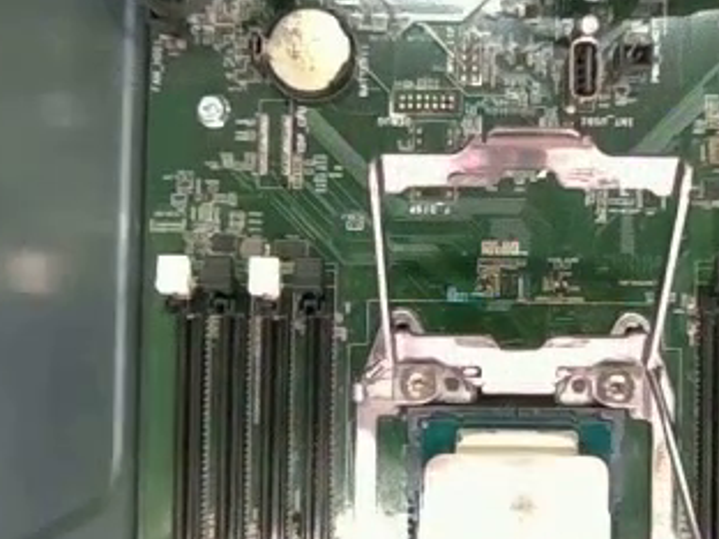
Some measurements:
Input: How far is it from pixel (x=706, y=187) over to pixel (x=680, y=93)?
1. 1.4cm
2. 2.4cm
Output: 2
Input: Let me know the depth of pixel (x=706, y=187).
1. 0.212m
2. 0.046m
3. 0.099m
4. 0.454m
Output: 1
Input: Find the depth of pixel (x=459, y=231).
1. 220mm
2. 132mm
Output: 1
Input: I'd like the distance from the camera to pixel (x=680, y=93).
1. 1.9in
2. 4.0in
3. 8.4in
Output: 3
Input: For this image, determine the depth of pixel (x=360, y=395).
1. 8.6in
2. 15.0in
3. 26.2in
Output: 1
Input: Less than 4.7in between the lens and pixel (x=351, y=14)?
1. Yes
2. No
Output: 2
